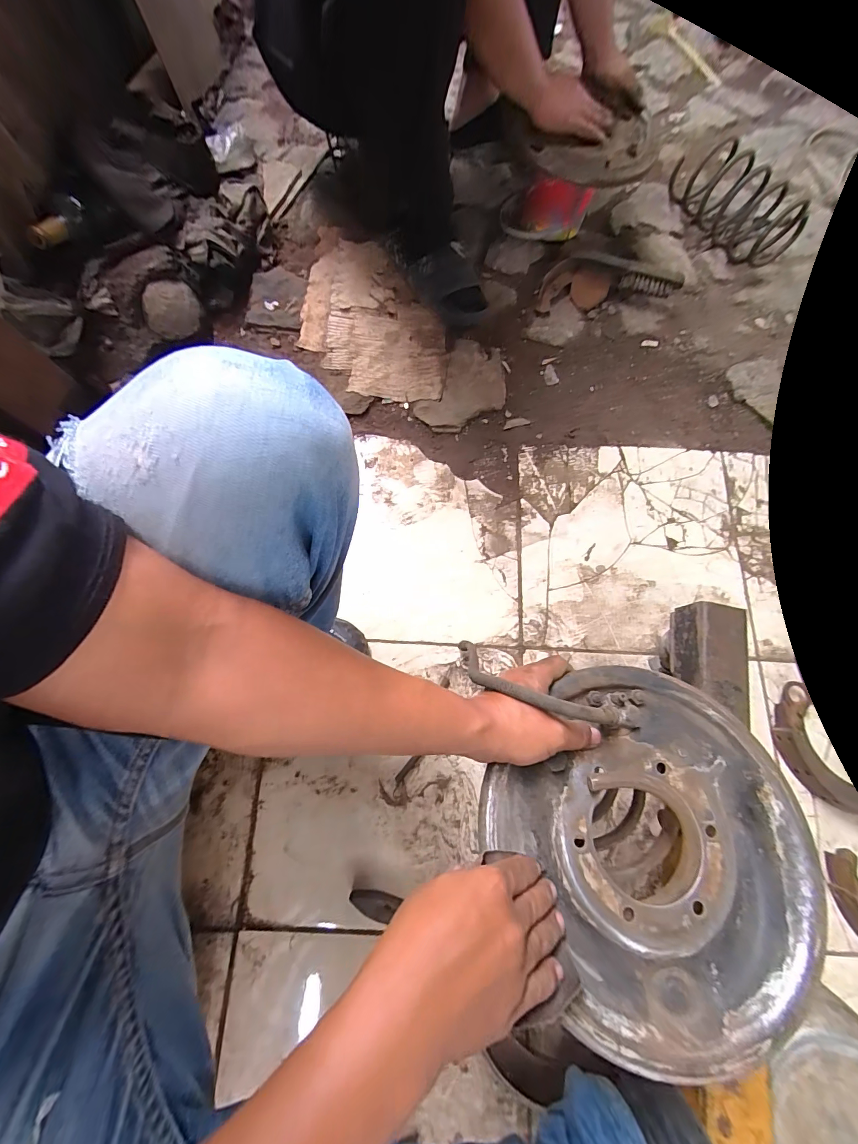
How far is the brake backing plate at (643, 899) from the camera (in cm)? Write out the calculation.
Edge pixels: (655, 671), (655, 1081)
Physical span: about 33.4 cm
Apparent span = 1081 - 671 = 410 px
Focal length: about 390 px
Depth = focal length * physical span / apparent span = 390 * 33.4 / 410 = 31.8 cm
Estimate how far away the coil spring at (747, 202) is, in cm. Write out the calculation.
Edge pixels: (681, 156), (786, 250)
Physical span: about 31.0 cm
Apparent span = sqrt((786 - 681)^2 + (250 - 156)^2) = 141 px
Depth = focal length * physical span / apparent span = 390 * 31.0 / 141 = 85.7 cm
